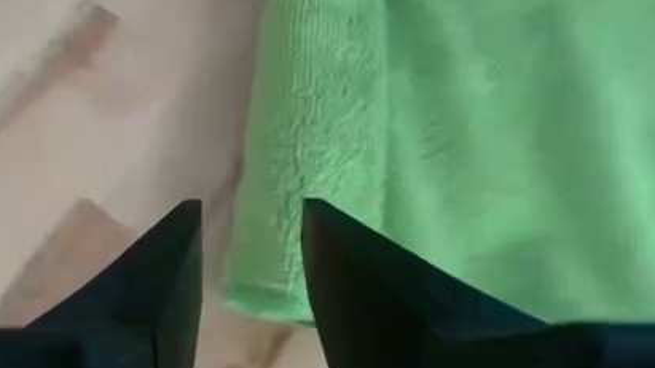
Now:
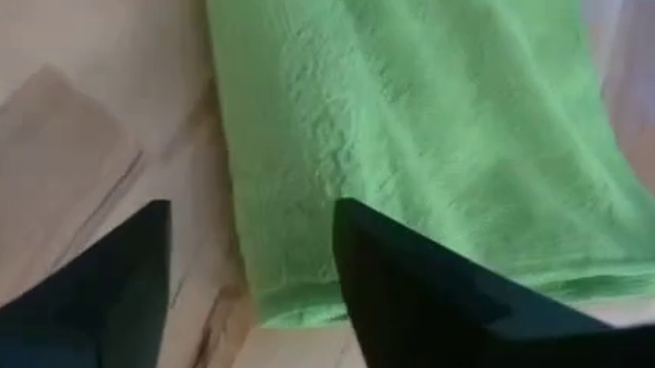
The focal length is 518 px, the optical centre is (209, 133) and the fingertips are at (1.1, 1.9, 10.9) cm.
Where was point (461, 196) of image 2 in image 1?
[473, 258]
